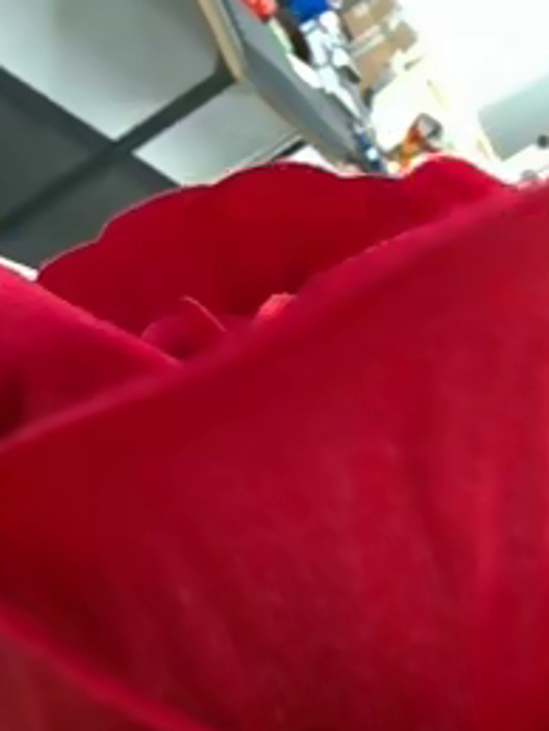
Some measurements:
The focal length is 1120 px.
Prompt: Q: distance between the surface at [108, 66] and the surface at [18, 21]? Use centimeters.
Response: Straight line: 28.9 centimeters.

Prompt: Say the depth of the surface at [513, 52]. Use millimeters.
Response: It's about 3418 millimeters away.

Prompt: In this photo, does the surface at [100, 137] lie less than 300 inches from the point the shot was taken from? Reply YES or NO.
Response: YES.

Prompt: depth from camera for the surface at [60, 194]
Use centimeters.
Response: Maybe 192.5 centimeters.

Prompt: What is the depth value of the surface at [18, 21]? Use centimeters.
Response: Maybe 258.1 centimeters.

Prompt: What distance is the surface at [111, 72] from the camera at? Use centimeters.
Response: It's about 284.3 centimeters away.

